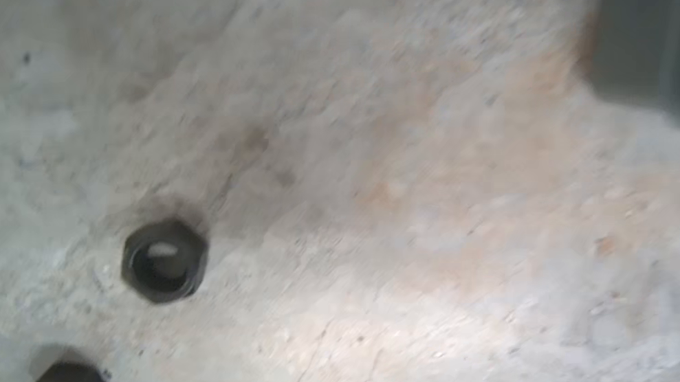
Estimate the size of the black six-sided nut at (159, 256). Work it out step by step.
Physical size ≈ 2.3 cm
Edges: (130, 235), (198, 284)
Apparent size = √((198 - 130)² + (284 - 235)²) = 84 px
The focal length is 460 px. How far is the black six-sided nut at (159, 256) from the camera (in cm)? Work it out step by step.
Depth = focal length × physical size / apparent size = 460 × 2.3 / 84 = 12.6 cm
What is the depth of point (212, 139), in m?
0.14
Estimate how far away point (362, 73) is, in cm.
13.5
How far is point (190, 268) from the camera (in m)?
0.14
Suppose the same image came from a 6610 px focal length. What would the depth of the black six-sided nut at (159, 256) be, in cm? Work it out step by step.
Depth = focal length × physical size / apparent size = 6610 × 2.3 / 84 = 181.0 cm
